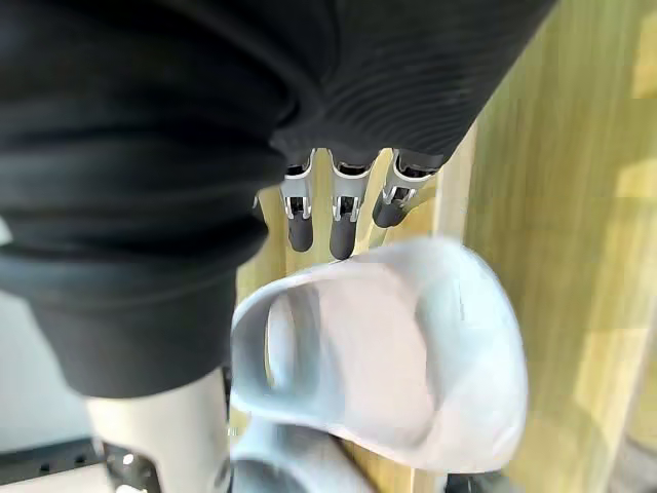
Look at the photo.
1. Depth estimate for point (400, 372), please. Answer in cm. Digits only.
15.2
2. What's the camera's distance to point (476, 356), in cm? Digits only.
11.8
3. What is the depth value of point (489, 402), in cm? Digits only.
11.7
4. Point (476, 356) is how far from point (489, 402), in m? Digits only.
0.017
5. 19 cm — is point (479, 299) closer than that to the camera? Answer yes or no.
Yes.
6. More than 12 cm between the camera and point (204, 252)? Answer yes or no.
No.
